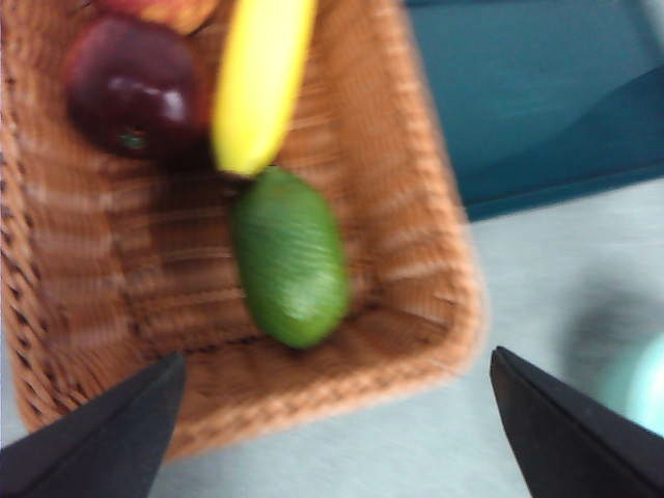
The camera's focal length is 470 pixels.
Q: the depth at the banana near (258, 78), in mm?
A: around 235mm
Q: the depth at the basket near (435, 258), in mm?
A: around 234mm
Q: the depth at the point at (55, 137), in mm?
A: around 218mm
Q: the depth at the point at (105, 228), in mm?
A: around 239mm
